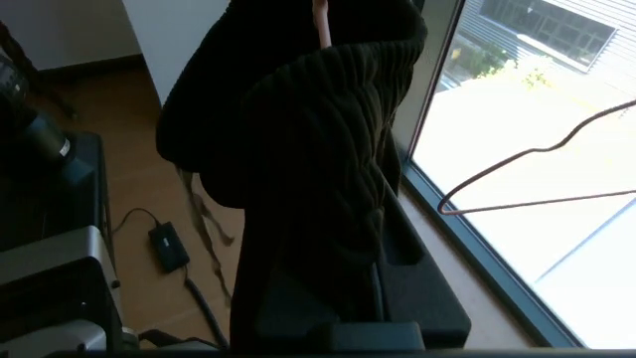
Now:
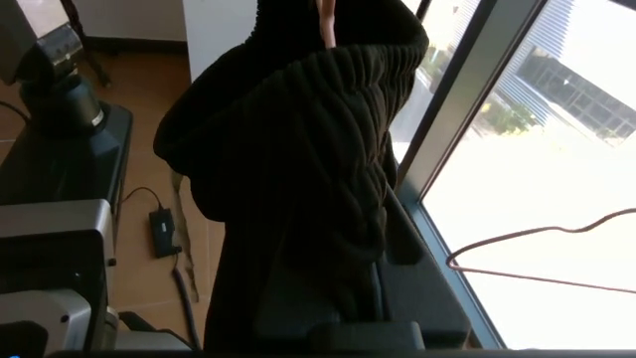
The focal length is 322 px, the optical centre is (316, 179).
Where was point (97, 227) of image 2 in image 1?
[92, 253]
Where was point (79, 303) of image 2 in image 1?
[92, 330]
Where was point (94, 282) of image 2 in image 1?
[103, 307]
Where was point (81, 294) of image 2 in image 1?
[93, 321]
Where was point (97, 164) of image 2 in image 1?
[75, 193]
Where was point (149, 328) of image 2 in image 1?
[175, 340]
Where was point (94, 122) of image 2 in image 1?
[62, 153]
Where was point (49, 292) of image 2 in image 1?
[59, 328]
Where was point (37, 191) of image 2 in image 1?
[22, 232]
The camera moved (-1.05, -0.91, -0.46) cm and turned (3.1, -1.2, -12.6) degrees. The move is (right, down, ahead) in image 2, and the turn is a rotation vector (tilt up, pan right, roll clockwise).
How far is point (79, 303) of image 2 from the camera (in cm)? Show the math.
Match in image 1: (92, 330)
Lens distortion: too large to triangulate
Depth ≈ 36.1 cm
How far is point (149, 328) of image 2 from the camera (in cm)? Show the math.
Match in image 1: (175, 340)
Lens distortion: small
With the camera's turn undone = (175, 340) rotated by (-3.1, 1.2, 12.6) degrees = (145, 326)
Disparity in x = 145 - 149 = -4 px, too small to triangulate
Depth ≈ 89.5 cm
